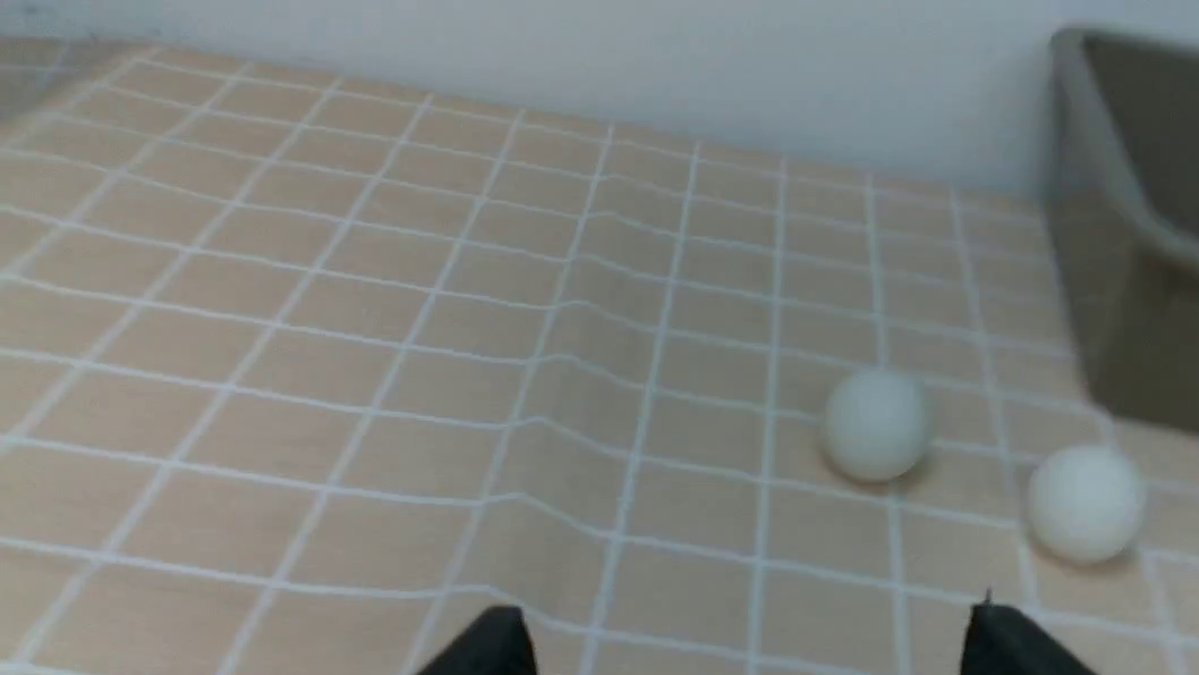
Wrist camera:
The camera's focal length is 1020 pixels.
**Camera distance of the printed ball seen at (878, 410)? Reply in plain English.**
Seen from the camera, the printed ball seen at (878, 410) lies at a depth of 0.352 m.

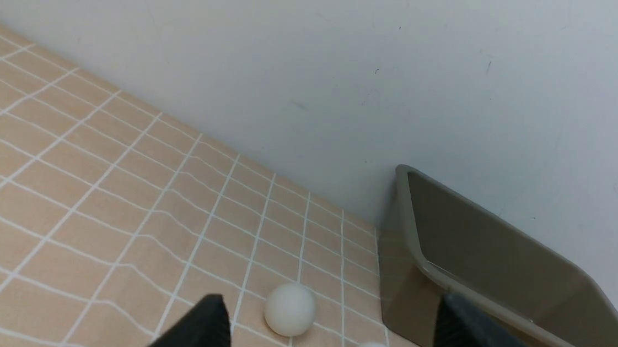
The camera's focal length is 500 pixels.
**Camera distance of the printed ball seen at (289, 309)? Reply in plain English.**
Seen from the camera, the printed ball seen at (289, 309) lies at a depth of 0.365 m.

